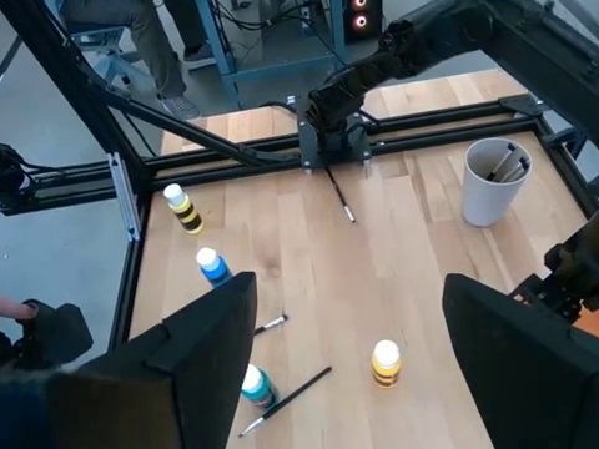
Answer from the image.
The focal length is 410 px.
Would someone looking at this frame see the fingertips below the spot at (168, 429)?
nope

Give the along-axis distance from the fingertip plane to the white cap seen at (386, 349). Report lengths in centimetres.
27.0 cm

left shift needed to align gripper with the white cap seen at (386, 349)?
nope

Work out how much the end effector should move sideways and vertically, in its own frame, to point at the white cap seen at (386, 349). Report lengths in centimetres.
right: 6.6 cm, down: 23.2 cm

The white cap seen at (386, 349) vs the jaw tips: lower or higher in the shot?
lower

